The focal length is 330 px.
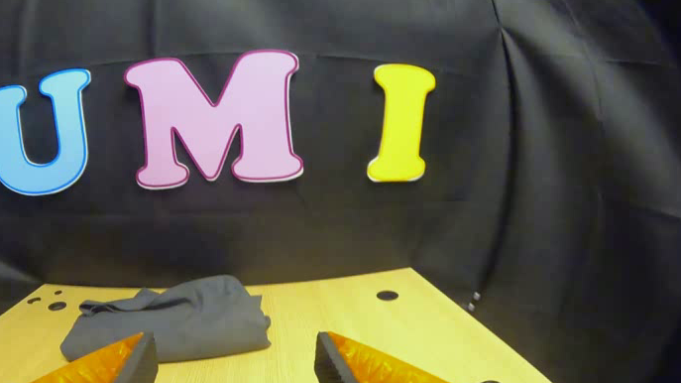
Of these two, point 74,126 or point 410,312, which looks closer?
point 74,126

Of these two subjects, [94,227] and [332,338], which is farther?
[94,227]

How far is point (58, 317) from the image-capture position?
457 mm

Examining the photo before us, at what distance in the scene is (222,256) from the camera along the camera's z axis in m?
0.717

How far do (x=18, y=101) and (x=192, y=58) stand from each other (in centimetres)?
42.7

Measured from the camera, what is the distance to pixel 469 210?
87.8 centimetres

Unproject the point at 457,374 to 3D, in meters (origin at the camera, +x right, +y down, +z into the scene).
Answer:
(0.236, 0.339, 0.440)

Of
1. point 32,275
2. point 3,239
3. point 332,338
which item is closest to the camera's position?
point 332,338

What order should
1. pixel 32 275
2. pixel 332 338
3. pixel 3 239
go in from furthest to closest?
pixel 32 275, pixel 3 239, pixel 332 338

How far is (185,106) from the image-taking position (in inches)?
22.09

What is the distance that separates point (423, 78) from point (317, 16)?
11.86 inches

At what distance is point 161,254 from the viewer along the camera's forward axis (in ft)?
2.171

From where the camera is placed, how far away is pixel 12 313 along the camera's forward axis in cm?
40.0

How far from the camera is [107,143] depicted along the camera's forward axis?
52.1cm

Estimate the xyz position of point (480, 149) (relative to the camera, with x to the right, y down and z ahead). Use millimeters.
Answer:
(412, -133, 847)

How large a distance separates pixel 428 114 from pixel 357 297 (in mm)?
532

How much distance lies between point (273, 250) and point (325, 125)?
1.177ft

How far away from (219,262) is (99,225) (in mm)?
316

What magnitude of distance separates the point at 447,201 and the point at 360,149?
324 mm

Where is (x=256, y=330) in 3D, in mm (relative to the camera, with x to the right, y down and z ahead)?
(-143, 302, 535)

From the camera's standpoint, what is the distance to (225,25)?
0.548m

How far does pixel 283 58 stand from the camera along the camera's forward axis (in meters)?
0.607

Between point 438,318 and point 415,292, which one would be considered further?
point 415,292
